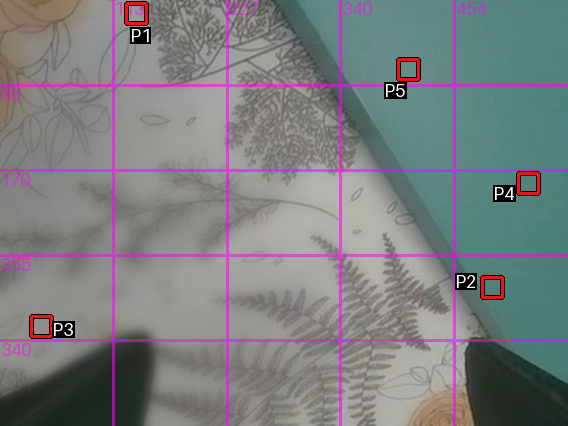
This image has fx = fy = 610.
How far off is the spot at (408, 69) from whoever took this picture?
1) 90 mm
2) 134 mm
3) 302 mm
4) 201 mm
4)
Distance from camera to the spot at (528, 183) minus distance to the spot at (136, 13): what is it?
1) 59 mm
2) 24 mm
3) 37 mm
3)
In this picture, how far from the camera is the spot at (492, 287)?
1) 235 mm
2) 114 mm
1)
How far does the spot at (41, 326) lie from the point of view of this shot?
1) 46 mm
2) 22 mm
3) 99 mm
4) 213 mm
4)
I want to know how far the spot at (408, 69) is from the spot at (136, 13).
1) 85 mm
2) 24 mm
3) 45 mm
1)
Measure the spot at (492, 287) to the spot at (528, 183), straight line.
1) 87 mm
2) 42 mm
2)
